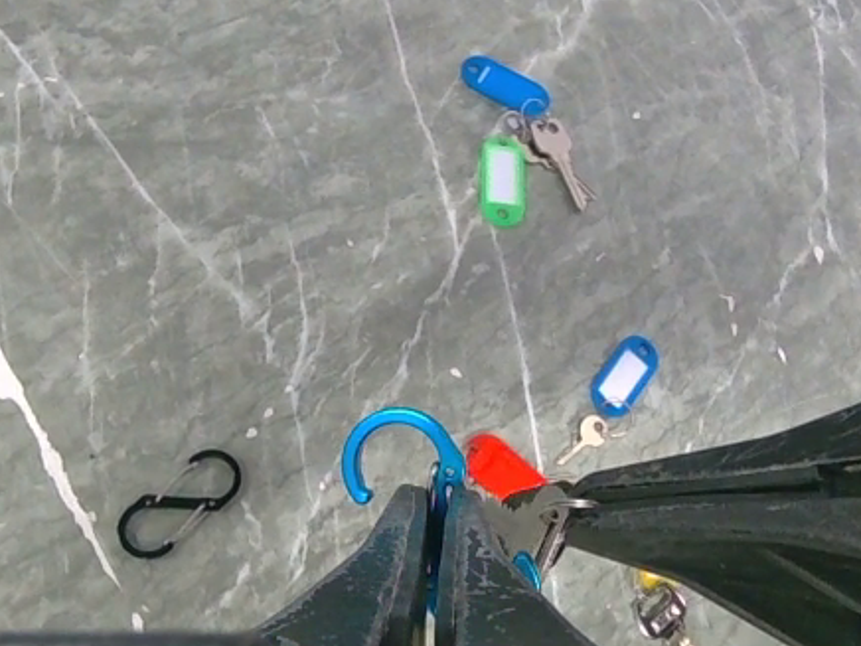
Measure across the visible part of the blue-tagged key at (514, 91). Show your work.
Actual size ~ 4.9 cm
Edge pixels: (463, 64), (548, 109)
Apparent size = sqrt((548 - 463)**2 + (109 - 64)**2) = 96 px
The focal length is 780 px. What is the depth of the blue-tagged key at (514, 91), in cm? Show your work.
Depth = focal length * actual size / apparent size = 780 * 4.9 / 96 = 39.8 cm
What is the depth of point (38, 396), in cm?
28.9
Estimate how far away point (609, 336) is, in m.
0.38
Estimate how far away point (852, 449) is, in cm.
13.9
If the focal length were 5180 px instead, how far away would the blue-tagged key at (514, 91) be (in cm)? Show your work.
Depth = focal length * actual size / apparent size = 5180 * 4.9 / 96 = 264.4 cm
